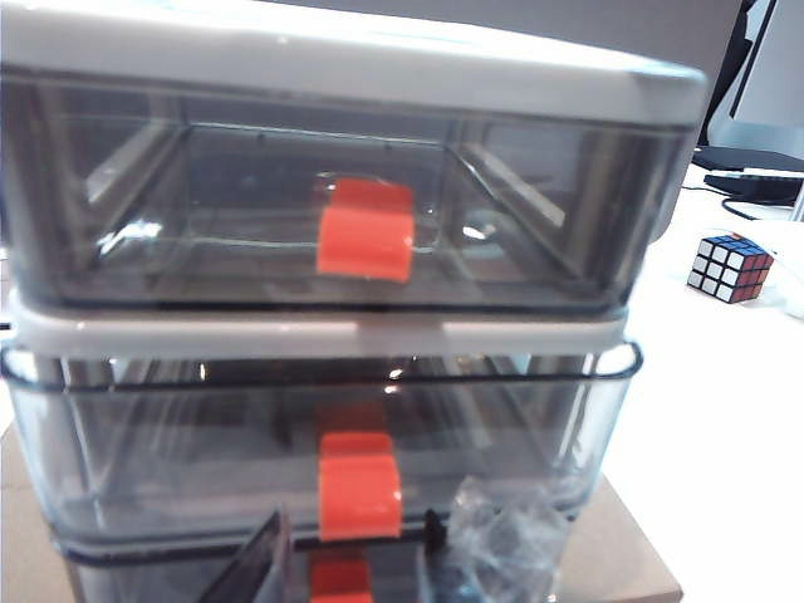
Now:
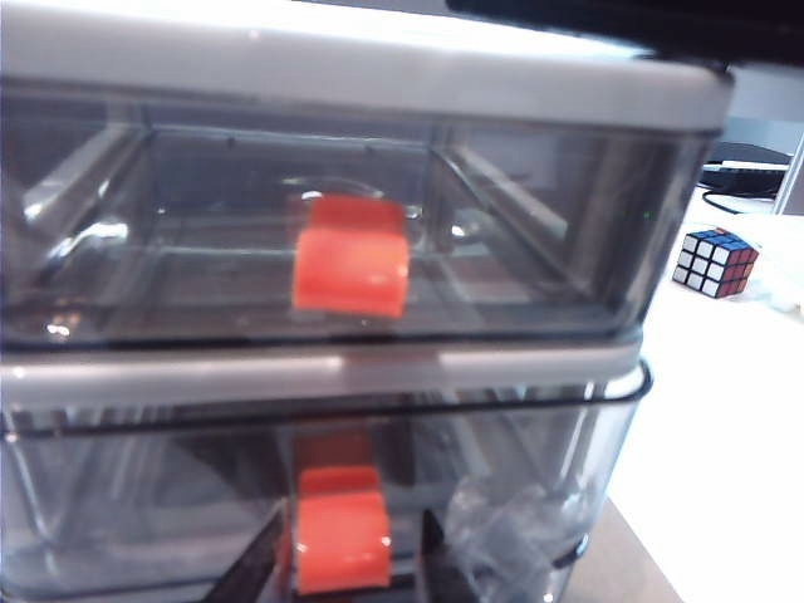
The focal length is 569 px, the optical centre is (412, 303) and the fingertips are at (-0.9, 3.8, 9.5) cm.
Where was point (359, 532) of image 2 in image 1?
[373, 488]
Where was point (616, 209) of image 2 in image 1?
[604, 198]
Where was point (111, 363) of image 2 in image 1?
[157, 320]
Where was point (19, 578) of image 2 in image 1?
[71, 520]
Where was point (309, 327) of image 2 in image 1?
[328, 295]
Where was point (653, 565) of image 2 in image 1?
[649, 546]
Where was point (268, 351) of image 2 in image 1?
[292, 315]
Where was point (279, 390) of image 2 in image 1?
[301, 349]
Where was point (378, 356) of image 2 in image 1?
[388, 322]
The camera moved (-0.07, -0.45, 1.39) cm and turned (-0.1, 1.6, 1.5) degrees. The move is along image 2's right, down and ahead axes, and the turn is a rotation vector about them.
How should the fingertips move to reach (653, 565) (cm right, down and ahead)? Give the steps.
In image 1: (649, 546)
Lens distortion: small
Without the rotation = (649, 546) rotated by (0.1, -1.6, -1.5) degrees = (637, 536)
Disparity in y = 536 - 565 = -29 px
Pixels from centre = 536 - 303 = 233 px
Depth = (focal length × move down - pixels from centre × move ahead) / disparity = (569 × (-0.45) - 233 × 1.39) / (-29) = (-256.05 - 323.87) / (-29) = -579.92 / (-29) = 20.0 cm
Right of the camera = (x - centre x) × depth / focal length = (653 - 412) × 20.0 / 569 = 8.5 cm
Down from the camera = (y - centre y) × depth / focal length = (565 - 303) × 20.0 / 569 = 9.2 cm
Offset = (right, down, depth) - fingertips = (8.5, 9.2, 20.0) - (-0.9, 3.8, 9.5) = (9.4, 5.4, 10.5) cm
Between the fingers? no
